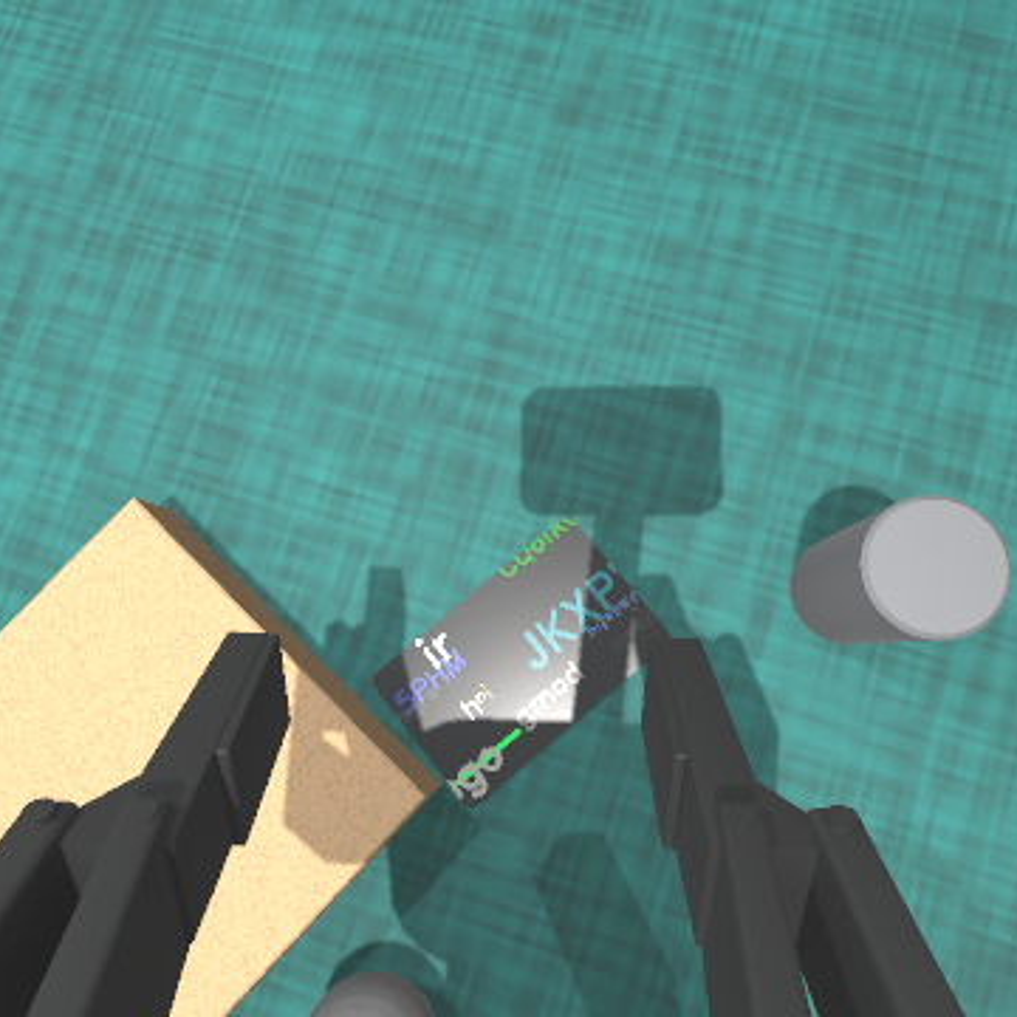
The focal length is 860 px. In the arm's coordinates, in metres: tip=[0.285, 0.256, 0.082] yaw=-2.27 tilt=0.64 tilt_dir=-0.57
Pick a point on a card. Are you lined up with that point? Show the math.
Card: at (518, 662)
Going straight down, the gripper lands at: (513, 669)
Offset right in the picture ≈ 0.002 m
Offset up in the picture ≈ 0.003 m
Picture right, in the arm's axes = (cos(yaw), sin(yaw)) = (cos(-2.27), sin(-2.27)) = (-0.644, -0.765)
Picture up, in the arm's axes = (-sin(yaw), cos(yaw)) = (0.765, -0.644)
Move = offset right · picture right + offset up · picture up = 0.002 · (-0.644, -0.765) + 0.003 · (0.765, -0.644) = (0.001, -0.003) m
Target = tip + move = (0.285, 0.256) + (0.001, -0.003) = (0.286, 0.253) m
Length of the move = √(0.001² + (-0.003)²) = 0.003 m
Lined up (within 0.02 m)? 0.003 < 0.02, so yes
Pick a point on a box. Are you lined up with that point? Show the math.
Box: at (69, 741)
Going straight down, the gripper lands at: (513, 669)
Offset right in the picture ≈ -0.133 m
Offset up in the picture ≈ -0.023 m
Picture right, in the arm's axes = (cos(yaw), sin(yaw)) = (cos(-2.27), sin(-2.27)) = (-0.644, -0.765)
Picture up, in the arm's axes = (-sin(yaw), cos(yaw)) = (0.765, -0.644)
Move = offset right · picture right + offset up · picture up = -0.133 · (-0.644, -0.765) + (-0.023) · (0.765, -0.644) = (0.068, 0.117) m
Target = tip + move = (0.285, 0.256) + (0.068, 0.117) = (0.353, 0.373) m
Length of the move = √(0.068² + 0.117²) = 0.135 m
Lined up (within 0.02 m)? 0.135 ≥ 0.02, so no
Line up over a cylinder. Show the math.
Cylinder: at (905, 574)
Going straight down, the gripper lands at: (513, 669)
Offset right in the picture ≈ 0.100 m
Offset up in the picture ≈ 0.025 m
Picture right, in the arm's axes = (cos(yaw), sin(yaw)) = (cos(-2.27), sin(-2.27)) = (-0.644, -0.765)
Picture up, in the arm's axes = (-sin(yaw), cos(yaw)) = (0.765, -0.644)
Move = offset right · picture right + offset up · picture up = 0.100 · (-0.644, -0.765) + 0.025 · (0.765, -0.644) = (-0.045, -0.093) m
Target = tip + move = (0.285, 0.256) + (-0.045, -0.093) = (0.240, 0.163) m
Length of the move = √((-0.045)² + (-0.093)²) = 0.103 m
Lined up to begin with (within 0.02 m)? 0.103 ≥ 0.02, so no
